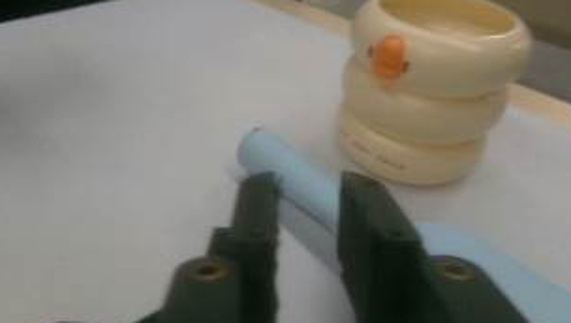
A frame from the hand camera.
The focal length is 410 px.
1. i need the depth for the spot at (83, 203)
About 239 mm.
2. The spot at (369, 194) vs the spot at (385, 124), which is nearer the lens?
The spot at (369, 194).
3. distance from camera to the spot at (408, 77)?
About 222 mm.
4. Compare the spot at (215, 252) with the spot at (27, 273): which one is closer to the camera?
The spot at (215, 252).
5. Depth reading at the spot at (203, 104)?
About 336 mm.
